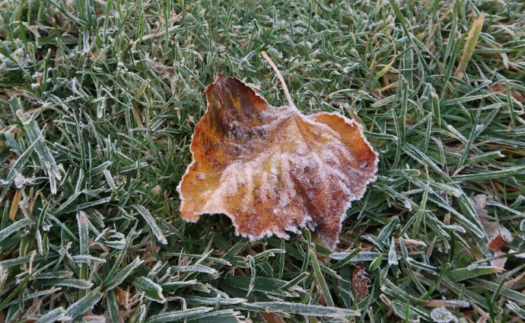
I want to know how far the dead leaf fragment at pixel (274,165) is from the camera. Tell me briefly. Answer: About 20.7 cm from the camera.
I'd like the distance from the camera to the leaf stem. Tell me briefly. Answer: It's 23.2 cm away.
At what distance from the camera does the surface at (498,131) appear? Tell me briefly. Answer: It's about 23.9 cm away.
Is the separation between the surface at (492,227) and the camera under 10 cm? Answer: No.
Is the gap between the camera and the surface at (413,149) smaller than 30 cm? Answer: Yes.
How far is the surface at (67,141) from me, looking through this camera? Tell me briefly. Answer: Around 22.7 cm.
